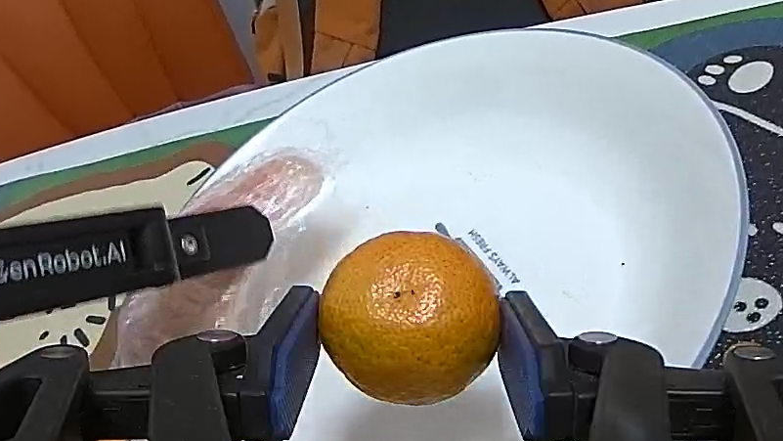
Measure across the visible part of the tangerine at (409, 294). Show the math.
Actual span ~ 3.3 cm
Edges: (409, 232), (409, 405)
Span in the image = 405 - 232 = 173 px
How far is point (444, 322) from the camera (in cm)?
12.6
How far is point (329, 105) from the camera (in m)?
0.292
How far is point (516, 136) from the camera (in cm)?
26.3
